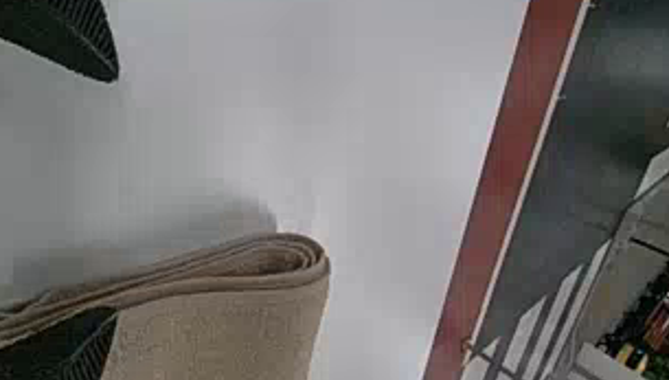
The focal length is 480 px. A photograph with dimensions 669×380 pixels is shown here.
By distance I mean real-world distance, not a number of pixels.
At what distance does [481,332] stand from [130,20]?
3.741 m

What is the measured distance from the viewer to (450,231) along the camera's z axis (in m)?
0.535

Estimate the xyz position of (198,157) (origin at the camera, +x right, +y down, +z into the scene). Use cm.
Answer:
(-7.6, -1.8, 25.9)

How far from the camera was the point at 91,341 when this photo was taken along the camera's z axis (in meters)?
0.163

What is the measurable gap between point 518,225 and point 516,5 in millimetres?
3023

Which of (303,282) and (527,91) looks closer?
(303,282)

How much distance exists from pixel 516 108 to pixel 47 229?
2575 mm

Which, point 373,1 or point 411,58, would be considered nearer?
point 373,1

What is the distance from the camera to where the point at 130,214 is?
242mm

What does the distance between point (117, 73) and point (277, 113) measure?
0.119m

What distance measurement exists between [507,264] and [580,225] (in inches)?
58.80

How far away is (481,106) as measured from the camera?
47.1cm

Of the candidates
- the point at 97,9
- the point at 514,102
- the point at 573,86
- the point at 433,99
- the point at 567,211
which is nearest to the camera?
the point at 97,9

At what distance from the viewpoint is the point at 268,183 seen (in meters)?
0.306

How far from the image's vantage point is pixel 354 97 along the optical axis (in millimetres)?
332

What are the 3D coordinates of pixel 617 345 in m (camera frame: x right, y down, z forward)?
(4.508, 2.496, 7.830)

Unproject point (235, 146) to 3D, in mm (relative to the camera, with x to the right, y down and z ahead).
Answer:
(-58, -26, 275)

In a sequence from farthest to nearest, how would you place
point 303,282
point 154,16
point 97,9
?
point 303,282
point 154,16
point 97,9

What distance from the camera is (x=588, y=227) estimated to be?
15.602 feet

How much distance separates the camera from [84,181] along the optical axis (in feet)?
0.716

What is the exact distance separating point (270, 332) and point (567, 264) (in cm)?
493.0

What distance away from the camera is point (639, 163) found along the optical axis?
17.528 feet

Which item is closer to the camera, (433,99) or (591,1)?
(433,99)
